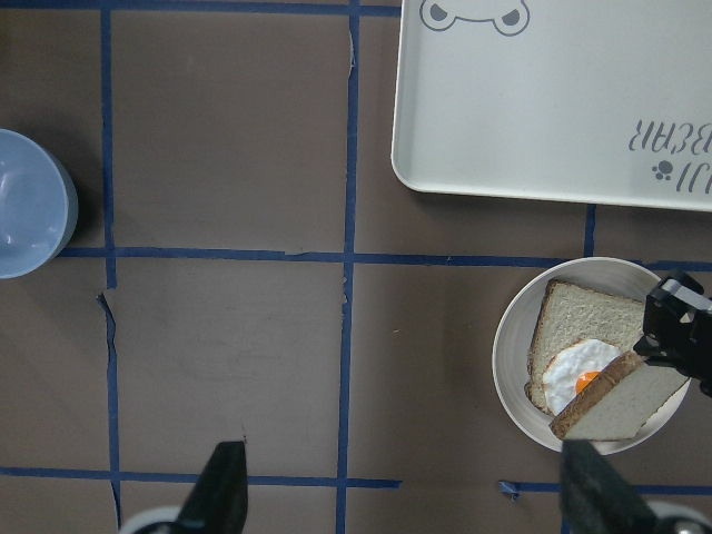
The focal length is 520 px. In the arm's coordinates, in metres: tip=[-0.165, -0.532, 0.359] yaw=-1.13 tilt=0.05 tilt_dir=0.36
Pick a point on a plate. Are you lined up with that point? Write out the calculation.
Plate: pixel (609, 275)
Where the gripper would land: (373, 304)
Gap right in the picture ≈ 0.231 m
Gap up in the picture ≈ 0.025 m
Picture right, in the arm's axes = (cos(yaw), sin(yaw)) = (cos(-1.13), sin(-1.13)) = (0.427, -0.904)
Picture up, in the arm's axes = (-sin(yaw), cos(yaw)) = (0.904, 0.427)
Move = gap right * picture right + gap up * picture up = 0.231 * (0.427, -0.904) + 0.025 * (0.904, 0.427) = (0.121, -0.198) m
Target = tip + move = (-0.165, -0.532) + (0.121, -0.198) = (-0.044, -0.730) m
Distance to move = sqrt(0.121^2 + (-0.198)^2) = 0.232 m
Lined up (within 0.02 m)? 0.232 >= 0.02, so no
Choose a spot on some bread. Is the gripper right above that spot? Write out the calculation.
Bread: pixel (612, 408)
Where the gripper would land: (373, 304)
Gap right in the picture ≈ 0.201 m
Gap up in the picture ≈ -0.085 m
Picture right, in the arm's axes = (cos(yaw), sin(yaw)) = (cos(-1.13), sin(-1.13)) = (0.427, -0.904)
Picture up, in the arm's axes = (-sin(yaw), cos(yaw)) = (0.904, 0.427)
Move = gap right * picture right + gap up * picture up = 0.201 * (0.427, -0.904) + (-0.085) * (0.904, 0.427) = (0.009, -0.218) m
Target = tip + move = (-0.165, -0.532) + (0.009, -0.218) = (-0.156, -0.750) m
Distance to move = sqrt(0.009^2 + (-0.218)^2) = 0.218 m
Lined up (within 0.02 m)? 0.218 >= 0.02, so no
